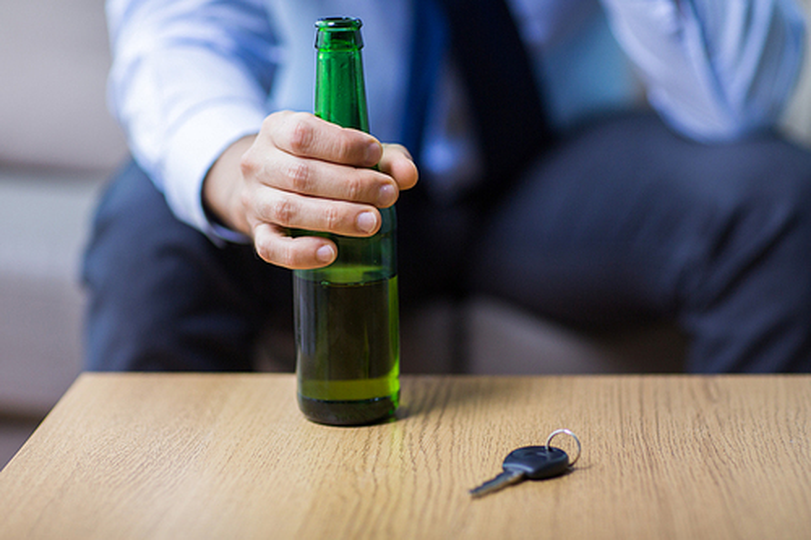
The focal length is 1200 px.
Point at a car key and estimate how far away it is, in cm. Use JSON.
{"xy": [531, 466], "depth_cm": 62.6}
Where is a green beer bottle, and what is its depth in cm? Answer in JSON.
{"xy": [356, 274], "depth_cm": 68.7}
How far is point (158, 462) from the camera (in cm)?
65.9
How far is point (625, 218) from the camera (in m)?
1.027
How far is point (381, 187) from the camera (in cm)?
65.1
